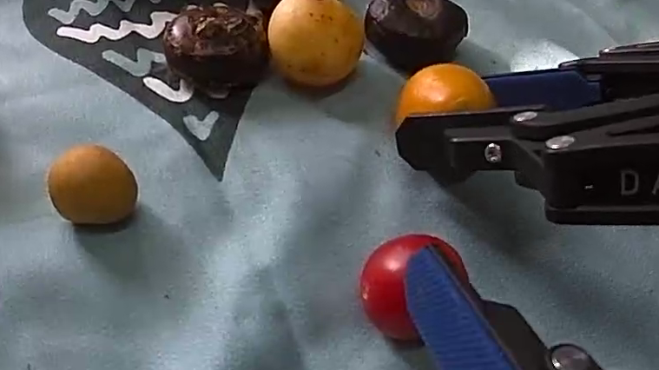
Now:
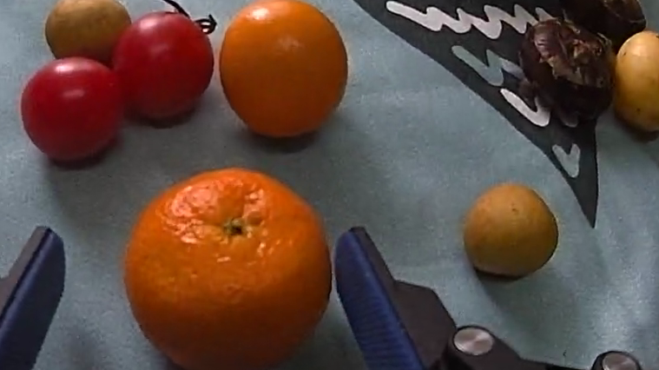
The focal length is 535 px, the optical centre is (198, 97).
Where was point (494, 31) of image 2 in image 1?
[155, 32]
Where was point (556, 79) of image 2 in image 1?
[180, 56]
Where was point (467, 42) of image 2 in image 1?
[121, 45]
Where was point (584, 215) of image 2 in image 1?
[209, 171]
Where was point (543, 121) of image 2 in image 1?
[184, 97]
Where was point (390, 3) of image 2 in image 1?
[60, 29]
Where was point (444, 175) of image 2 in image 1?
[62, 153]
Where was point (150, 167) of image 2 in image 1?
out of view
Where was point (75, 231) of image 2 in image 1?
out of view
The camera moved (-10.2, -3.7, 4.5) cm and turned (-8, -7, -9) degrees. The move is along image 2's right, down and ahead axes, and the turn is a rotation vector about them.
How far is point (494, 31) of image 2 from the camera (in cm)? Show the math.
Match in image 1: (155, 32)
Lens distortion: too large to triangulate
Estimated depth ≈ 19.1 cm
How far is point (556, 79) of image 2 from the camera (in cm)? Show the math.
Match in image 1: (180, 56)
Lens distortion: too large to triangulate
Estimated depth ≈ 15.7 cm
